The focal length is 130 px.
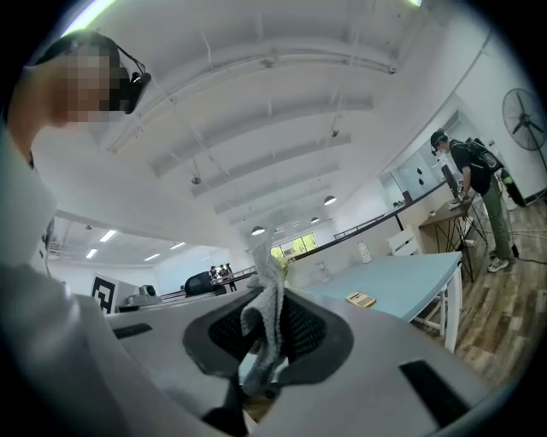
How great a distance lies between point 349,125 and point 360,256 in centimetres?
399.4

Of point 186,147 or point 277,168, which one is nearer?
point 186,147

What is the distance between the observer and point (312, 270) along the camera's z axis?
1024 mm

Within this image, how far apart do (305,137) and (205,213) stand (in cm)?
385.1

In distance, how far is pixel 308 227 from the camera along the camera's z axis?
659.4 cm

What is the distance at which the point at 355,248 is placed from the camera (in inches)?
40.47

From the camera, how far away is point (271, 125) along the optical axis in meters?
2.214

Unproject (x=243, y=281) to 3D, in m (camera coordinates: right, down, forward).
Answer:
(-0.257, 0.505, 1.052)

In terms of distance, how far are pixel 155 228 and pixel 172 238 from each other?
18.72 inches

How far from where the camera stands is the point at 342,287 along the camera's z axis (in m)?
0.680

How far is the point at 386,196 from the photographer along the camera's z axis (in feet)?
10.781

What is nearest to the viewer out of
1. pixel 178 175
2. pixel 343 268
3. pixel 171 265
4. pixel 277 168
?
pixel 343 268

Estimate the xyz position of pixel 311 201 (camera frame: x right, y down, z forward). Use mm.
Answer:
(1951, -1074, 6304)

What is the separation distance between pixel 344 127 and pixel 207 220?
514.8 cm

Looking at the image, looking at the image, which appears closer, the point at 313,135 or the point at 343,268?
the point at 343,268

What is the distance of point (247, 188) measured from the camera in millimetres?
4328

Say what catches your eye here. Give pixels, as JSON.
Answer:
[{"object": "grey cloth", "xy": [269, 294]}]

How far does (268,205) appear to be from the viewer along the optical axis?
5.715m
